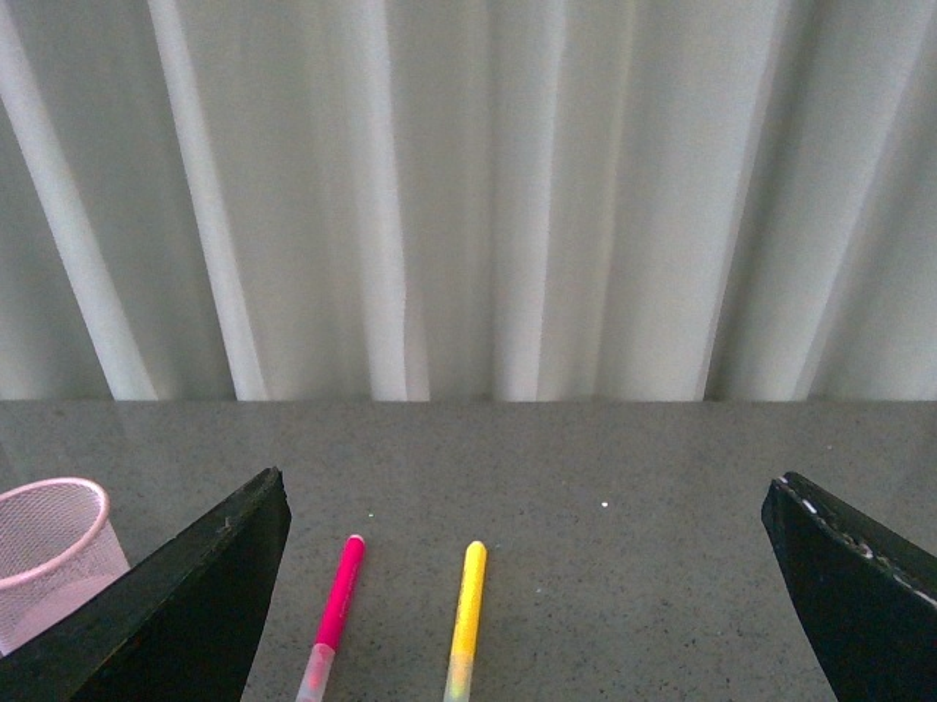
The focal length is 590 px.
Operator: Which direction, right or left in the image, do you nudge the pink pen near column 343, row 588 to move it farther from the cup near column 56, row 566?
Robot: Right.
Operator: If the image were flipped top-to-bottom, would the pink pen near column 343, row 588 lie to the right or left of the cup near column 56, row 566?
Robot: Right.
